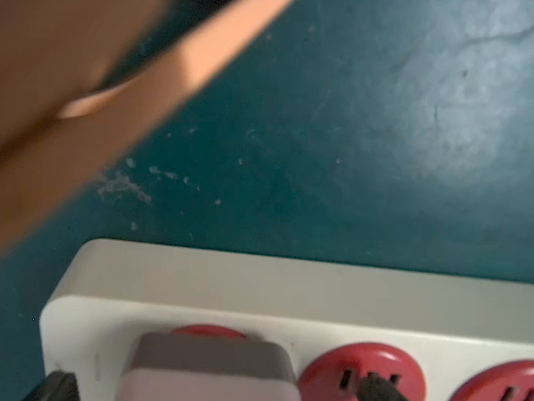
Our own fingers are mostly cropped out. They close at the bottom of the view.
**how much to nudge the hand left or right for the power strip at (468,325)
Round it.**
right 7 cm

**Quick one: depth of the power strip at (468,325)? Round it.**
10 cm

